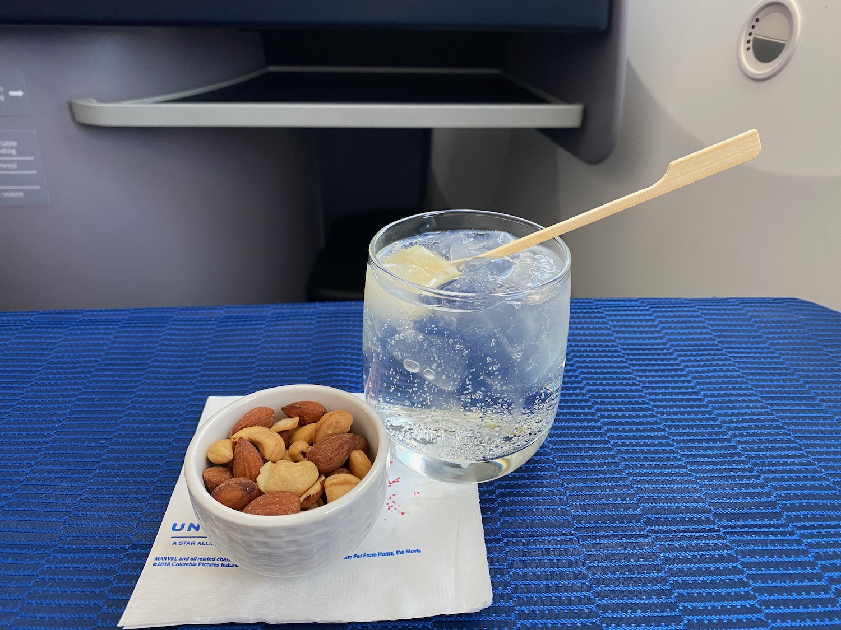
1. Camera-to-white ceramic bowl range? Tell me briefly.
9.7 in.
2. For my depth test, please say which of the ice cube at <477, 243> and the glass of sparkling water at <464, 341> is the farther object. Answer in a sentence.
The ice cube sits farther back.
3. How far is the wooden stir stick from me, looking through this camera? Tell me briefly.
Close to 11.1 in.
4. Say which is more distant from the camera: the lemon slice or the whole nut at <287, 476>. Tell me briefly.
Looks like the lemon slice.
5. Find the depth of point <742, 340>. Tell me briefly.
About 16.6 in.
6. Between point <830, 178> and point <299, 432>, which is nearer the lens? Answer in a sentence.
Point <299, 432> is nearer.
